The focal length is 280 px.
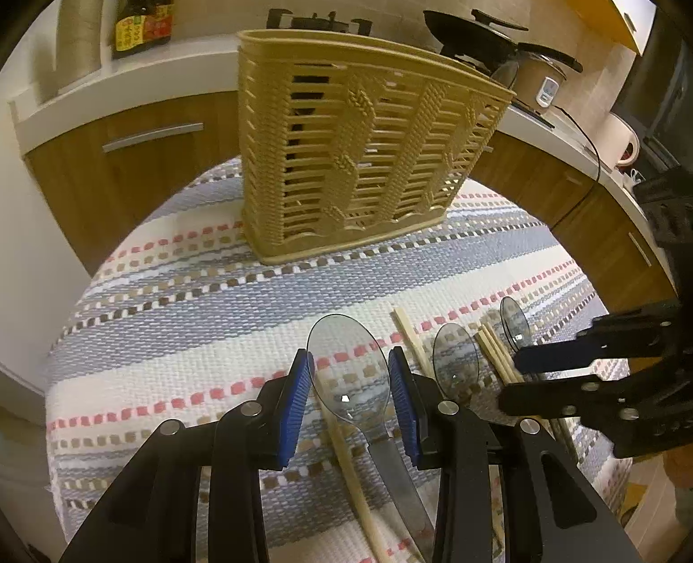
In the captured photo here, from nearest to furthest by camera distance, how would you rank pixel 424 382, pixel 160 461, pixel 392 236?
pixel 160 461 < pixel 424 382 < pixel 392 236

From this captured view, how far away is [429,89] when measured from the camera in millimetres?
114

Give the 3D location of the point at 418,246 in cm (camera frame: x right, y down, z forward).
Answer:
(6.0, -2.9, 22.4)

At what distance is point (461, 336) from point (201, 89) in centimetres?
34.6

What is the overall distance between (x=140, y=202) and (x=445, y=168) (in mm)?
391

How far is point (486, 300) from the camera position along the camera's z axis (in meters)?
0.207

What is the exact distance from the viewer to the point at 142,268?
163mm

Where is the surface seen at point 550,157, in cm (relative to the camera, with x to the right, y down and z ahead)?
(46.9, -29.3, 46.3)

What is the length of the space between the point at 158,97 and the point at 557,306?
0.483 m

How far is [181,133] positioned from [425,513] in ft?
1.363

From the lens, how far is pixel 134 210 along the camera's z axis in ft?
1.019

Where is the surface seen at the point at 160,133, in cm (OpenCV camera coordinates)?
(-22.1, -17.6, 23.7)

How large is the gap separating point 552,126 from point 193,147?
774 mm

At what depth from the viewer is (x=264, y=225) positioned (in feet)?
0.526

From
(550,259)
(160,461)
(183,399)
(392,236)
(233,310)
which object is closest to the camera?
(160,461)

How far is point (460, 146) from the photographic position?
6.56 inches

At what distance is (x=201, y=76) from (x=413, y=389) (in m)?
0.331

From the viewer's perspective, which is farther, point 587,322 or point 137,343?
point 587,322

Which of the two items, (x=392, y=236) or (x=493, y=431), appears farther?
(x=392, y=236)

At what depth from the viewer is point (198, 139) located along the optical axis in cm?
27.0

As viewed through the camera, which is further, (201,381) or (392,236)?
(392,236)

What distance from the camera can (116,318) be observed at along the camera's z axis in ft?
0.451

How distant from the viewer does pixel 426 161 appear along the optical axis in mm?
165
